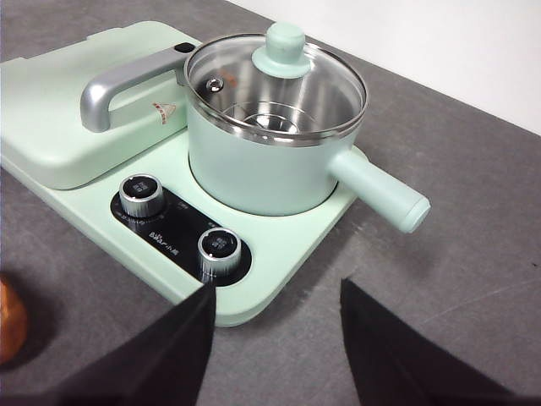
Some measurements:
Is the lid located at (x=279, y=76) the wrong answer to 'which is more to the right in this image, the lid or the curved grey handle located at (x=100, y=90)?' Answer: no
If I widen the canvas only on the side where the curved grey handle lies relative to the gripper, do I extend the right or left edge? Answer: left
